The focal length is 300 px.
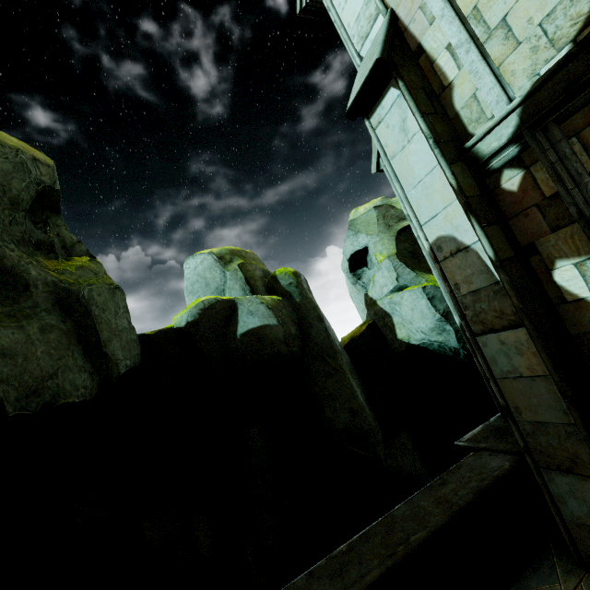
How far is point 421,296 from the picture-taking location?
686cm

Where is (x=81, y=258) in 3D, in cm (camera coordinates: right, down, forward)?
(-390, -67, 539)

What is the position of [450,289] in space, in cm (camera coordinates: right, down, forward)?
(211, -8, 400)

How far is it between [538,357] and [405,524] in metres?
2.52

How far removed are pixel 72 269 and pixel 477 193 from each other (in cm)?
591

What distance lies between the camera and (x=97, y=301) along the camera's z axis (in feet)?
15.3

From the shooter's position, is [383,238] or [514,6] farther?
[383,238]

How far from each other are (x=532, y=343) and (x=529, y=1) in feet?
11.7

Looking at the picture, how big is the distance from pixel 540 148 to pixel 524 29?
4.20 ft

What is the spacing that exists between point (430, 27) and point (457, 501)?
615 cm

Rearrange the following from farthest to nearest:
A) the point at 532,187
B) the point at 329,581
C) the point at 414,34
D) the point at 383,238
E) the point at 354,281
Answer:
the point at 354,281, the point at 383,238, the point at 414,34, the point at 532,187, the point at 329,581

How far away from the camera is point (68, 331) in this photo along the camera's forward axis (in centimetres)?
420

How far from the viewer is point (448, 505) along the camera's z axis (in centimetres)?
363

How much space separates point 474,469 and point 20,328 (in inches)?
244

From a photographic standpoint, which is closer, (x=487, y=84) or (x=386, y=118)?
(x=487, y=84)

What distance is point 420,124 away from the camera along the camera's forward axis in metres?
3.82

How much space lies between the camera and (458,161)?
12.3 feet

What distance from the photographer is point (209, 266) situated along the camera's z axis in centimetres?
785

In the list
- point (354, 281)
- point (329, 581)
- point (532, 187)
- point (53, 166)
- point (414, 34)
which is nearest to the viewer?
point (329, 581)

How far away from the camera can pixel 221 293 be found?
7.60 metres

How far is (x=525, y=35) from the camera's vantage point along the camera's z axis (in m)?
3.12

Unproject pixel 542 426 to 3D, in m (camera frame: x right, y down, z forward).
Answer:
(2.84, 1.51, 3.39)

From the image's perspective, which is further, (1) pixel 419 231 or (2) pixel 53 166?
(2) pixel 53 166
